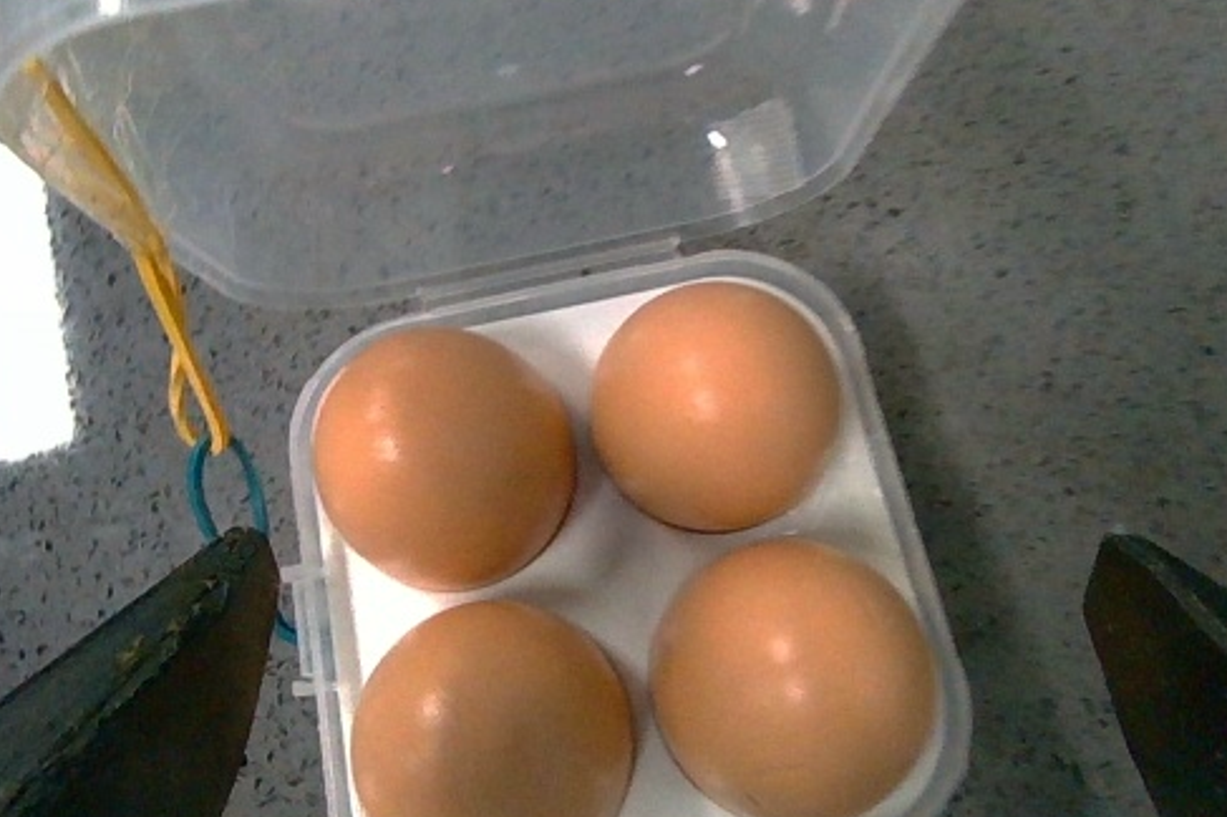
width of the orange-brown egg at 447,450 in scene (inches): 1.6
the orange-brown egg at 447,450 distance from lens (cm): 14.6
